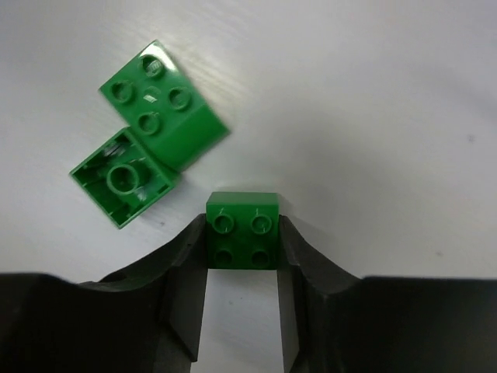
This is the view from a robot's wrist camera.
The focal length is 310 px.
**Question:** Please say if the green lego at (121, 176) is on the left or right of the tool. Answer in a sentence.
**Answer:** With the gripper as reference, the green lego at (121, 176) sits to the left.

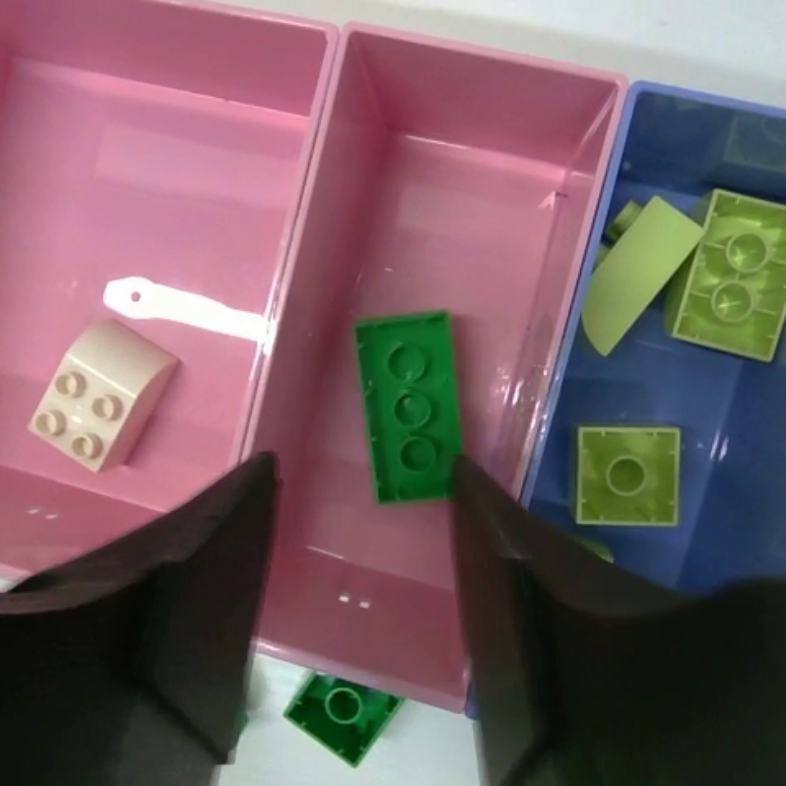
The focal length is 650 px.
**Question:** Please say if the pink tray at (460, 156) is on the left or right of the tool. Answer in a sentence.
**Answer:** With the gripper as reference, the pink tray at (460, 156) sits to the right.

